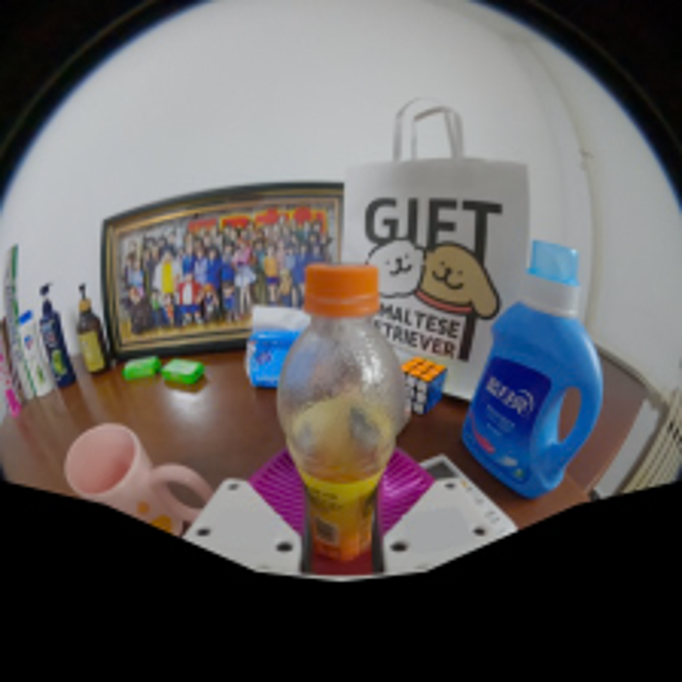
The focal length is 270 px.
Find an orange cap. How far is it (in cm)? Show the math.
Pixel: (342, 290)
Edge pixels: (305, 292), (379, 292)
Size in pixels = 379 - 305 = 74 px
Actual size ≈ 2.5 cm
Depth = focal length · actual size / size in pixels = 270 · 2.5 / 74 = 9.1 cm
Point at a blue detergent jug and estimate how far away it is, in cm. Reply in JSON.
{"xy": [537, 382], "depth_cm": 18.6}
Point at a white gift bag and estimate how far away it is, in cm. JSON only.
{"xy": [433, 245], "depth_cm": 33.6}
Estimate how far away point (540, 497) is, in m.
0.18
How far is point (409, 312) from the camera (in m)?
0.39
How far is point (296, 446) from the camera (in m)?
0.09
